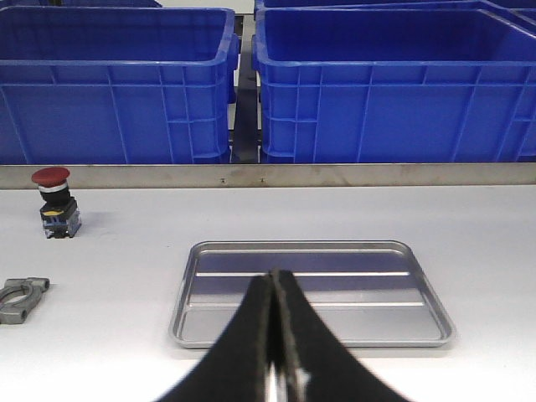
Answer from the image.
If the photo were flipped upside down, which of the grey clamp block @ (13, 313) or the red-capped push button @ (48, 176) would end up nearer the top edge?
the grey clamp block
If the robot was trying to centre the red-capped push button @ (48, 176), did its aim overshoot to the left?
no
If the gripper's lateral error is its position minus the grey clamp block @ (13, 313)'s, with rightward positive in the camera view, is that error positive or negative?
positive
